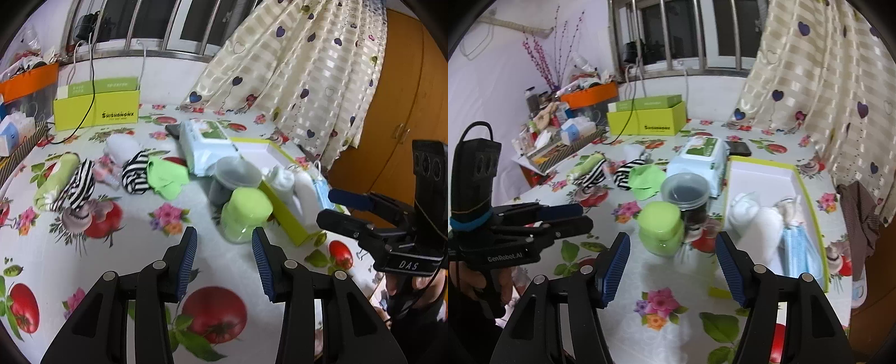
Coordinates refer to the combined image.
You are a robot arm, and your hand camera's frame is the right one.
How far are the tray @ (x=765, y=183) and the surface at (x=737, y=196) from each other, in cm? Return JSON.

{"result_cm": 12.2}

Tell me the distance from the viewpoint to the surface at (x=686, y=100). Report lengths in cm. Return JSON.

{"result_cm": 63.4}

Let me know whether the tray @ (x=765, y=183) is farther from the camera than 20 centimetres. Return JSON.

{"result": true}

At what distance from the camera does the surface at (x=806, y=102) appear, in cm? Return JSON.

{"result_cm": 38.1}

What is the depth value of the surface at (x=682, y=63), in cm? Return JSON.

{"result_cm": 57.7}

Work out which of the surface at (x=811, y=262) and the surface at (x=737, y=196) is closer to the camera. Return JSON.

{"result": "surface at (x=811, y=262)"}

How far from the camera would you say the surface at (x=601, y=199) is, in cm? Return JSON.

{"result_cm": 33.1}

